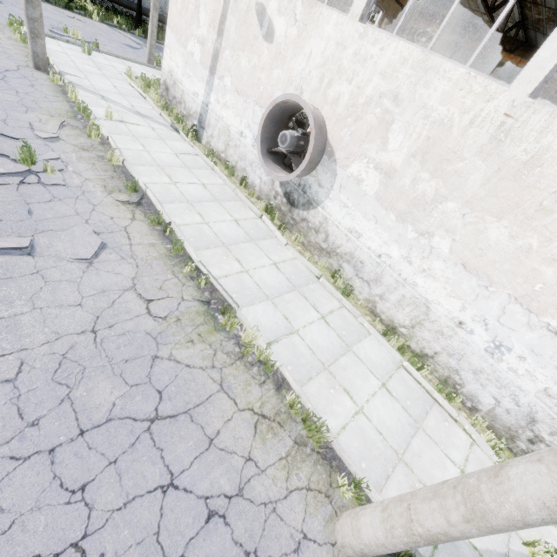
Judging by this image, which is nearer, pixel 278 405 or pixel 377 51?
pixel 278 405

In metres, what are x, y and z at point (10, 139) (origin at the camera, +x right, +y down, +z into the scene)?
(-6.80, -3.52, 7.05)

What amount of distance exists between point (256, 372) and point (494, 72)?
979 inches

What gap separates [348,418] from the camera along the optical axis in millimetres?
5211

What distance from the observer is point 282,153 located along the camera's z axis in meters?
9.21

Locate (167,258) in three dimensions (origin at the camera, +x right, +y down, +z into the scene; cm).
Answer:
(-247, -46, 620)

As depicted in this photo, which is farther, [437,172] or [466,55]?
[466,55]

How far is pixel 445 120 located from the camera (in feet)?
18.8

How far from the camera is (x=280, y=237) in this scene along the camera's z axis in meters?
8.64

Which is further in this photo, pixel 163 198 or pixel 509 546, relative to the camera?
pixel 163 198

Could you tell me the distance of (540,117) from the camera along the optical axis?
479 cm

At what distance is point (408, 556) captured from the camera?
400 centimetres

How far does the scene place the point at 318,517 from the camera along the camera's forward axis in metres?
3.90

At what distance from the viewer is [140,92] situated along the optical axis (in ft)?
42.7

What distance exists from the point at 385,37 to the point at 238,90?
525 centimetres

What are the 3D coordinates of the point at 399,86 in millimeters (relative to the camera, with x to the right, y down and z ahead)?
(2687, -4247, 6164)

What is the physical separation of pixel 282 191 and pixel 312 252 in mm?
2430

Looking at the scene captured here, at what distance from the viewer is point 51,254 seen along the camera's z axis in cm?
519

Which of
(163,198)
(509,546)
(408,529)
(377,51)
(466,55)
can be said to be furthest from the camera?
(466,55)

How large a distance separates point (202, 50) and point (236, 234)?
7.86 m

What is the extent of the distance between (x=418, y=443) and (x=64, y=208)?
8.85 m

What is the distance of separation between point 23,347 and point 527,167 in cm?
872

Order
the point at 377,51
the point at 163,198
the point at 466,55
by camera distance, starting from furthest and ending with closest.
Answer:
1. the point at 466,55
2. the point at 163,198
3. the point at 377,51
